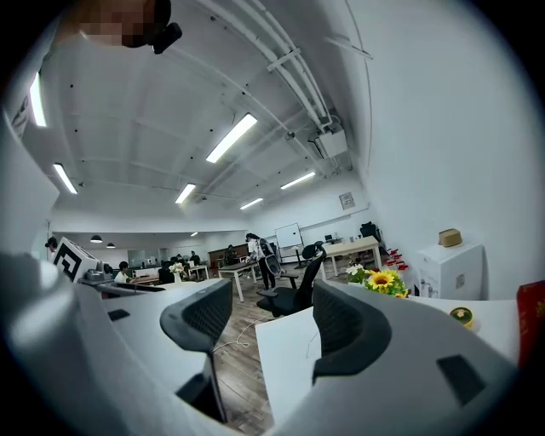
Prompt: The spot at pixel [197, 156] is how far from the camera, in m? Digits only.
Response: 3.106

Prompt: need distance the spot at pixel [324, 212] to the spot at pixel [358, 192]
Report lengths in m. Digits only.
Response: 1.505

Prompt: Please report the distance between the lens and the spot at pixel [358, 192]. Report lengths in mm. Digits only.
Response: 4317

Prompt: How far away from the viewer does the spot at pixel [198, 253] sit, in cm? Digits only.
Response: 510.2

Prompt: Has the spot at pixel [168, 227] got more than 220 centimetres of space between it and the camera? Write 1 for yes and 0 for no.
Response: 1

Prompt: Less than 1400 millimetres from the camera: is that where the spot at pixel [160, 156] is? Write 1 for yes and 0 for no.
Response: 0

